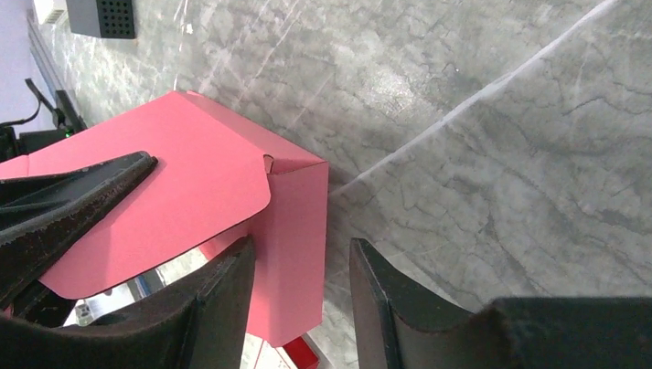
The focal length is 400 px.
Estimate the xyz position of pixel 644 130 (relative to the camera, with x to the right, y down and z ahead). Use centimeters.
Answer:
(7.5, -1.3, 9.4)

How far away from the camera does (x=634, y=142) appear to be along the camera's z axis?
9.6 cm

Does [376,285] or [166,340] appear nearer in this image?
[166,340]

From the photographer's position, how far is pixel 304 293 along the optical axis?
165mm

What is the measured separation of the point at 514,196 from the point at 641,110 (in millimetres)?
37

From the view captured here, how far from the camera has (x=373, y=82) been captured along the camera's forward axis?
150mm

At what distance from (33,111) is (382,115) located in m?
0.85

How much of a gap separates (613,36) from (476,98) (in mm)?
36

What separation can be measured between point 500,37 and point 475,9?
0.46 inches

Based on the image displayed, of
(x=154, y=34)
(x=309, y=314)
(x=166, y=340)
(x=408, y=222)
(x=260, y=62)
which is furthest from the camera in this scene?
(x=154, y=34)

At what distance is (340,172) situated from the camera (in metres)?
0.17

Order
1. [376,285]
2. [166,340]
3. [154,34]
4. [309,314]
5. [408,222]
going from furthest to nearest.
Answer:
[154,34], [309,314], [408,222], [376,285], [166,340]

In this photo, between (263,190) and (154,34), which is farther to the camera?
(154,34)

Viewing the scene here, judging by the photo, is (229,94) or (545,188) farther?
(229,94)

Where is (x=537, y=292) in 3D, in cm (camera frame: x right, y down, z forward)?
(6.4, 3.3, 11.9)

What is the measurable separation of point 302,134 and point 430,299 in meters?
0.12

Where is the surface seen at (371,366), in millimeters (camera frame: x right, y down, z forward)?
(11, 44, 94)

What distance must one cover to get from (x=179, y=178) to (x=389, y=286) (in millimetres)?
85

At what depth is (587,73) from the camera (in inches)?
3.93

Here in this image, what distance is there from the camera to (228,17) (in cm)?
21.3

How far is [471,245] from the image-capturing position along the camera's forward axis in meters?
0.13

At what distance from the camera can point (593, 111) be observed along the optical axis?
3.96 inches

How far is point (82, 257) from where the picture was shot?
0.11 meters
